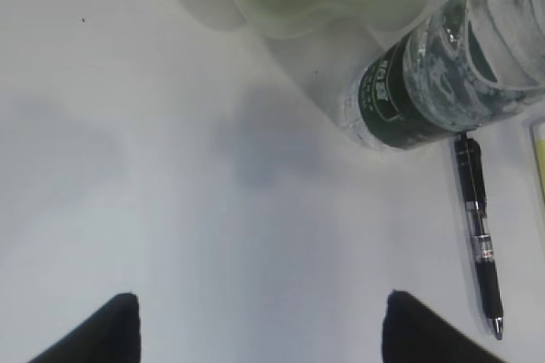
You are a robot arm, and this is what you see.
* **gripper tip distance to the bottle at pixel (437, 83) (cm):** 13.4
